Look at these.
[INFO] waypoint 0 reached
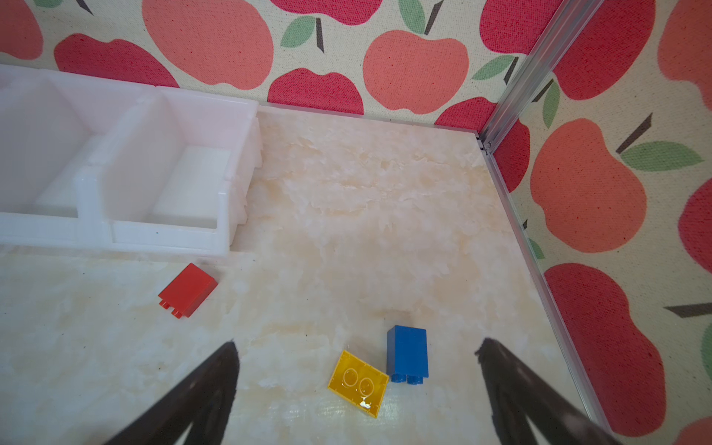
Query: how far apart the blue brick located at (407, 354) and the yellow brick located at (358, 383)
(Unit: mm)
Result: About 51 mm.
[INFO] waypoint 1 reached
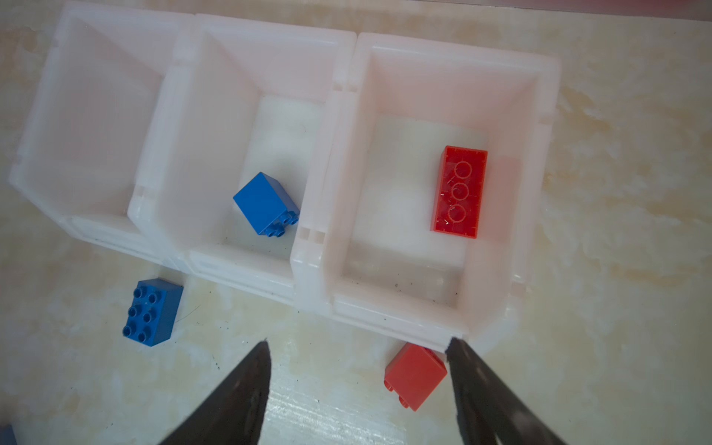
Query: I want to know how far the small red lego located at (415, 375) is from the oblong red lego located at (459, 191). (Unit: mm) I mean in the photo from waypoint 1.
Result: ~138 mm
